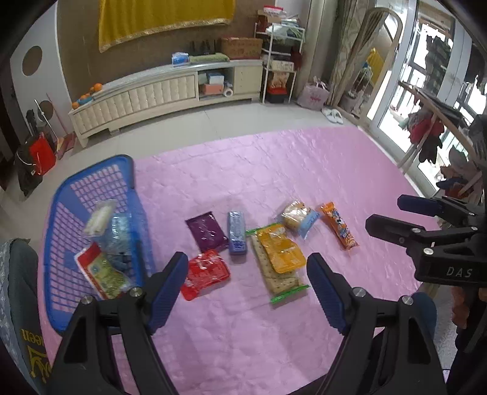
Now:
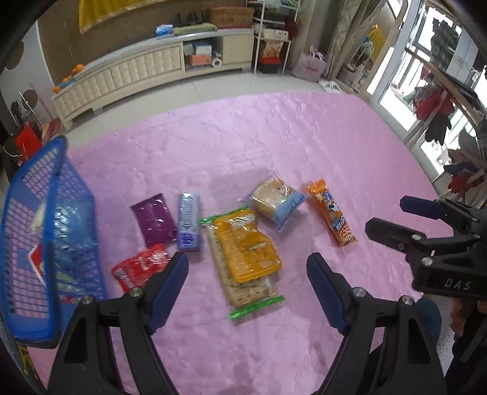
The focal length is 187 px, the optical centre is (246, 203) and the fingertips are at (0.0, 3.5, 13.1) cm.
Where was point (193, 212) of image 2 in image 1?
[241, 225]
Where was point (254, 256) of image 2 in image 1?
[287, 255]
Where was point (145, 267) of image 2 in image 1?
[202, 267]
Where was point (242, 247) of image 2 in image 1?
[278, 250]
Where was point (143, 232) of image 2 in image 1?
[197, 241]
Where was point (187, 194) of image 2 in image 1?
[235, 212]
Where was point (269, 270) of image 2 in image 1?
[298, 265]
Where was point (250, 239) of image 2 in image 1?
[284, 244]
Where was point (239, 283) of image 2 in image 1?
[278, 275]
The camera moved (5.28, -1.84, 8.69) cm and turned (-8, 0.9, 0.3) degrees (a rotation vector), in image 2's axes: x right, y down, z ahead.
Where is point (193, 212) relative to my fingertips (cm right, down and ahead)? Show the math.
In image 1: (241, 225)
Lens distortion: small
Without the rotation = (241, 225) rotated by (8, -0.9, -0.3) degrees = (238, 199)
Disparity in x = 238 - 193 = 45 px
Pixels from centre = 238 - 246 = -8 px
Depth = (focal length * move right - pixels from centre * move ahead) / disparity = (187 * 5.28 - (-8) * 8.69) / 45 = (987.36 - (-69.52)) / 45 = 1056.88 / 45 = 23.5 cm
Right of the camera = (x - centre x) * depth / focal length = (193 - 246) * 23.5 / 187 = -6.7 cm
Down from the camera = (y - centre y) * depth / focal length = (212 - 203) * 23.5 / 187 = 1.1 cm
From the fingertips = (right, down, depth) - fingertips = (-6.7, 1.1, 23.5) - (0.0, 3.5, 13.1) = (-6.7, -2.4, 10.4) cm
Between the fingers? no
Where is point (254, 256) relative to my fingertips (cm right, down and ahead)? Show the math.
In image 1: (287, 255)
Lens distortion: too large to triangulate
Depth by eye ≈ 21.1 cm
Right of the camera = (x - centre x) * depth / focal length = (254 - 246) * 21.1 / 187 = 0.9 cm
Down from the camera = (y - centre y) * depth / focal length = (256 - 203) * 21.1 / 187 = 6.0 cm
From the fingertips = (right, down, depth) - fingertips = (0.9, 6.0, 21.1) - (0.0, 3.5, 13.1) = (0.9, 2.5, 8.0) cm
Between the fingers? no
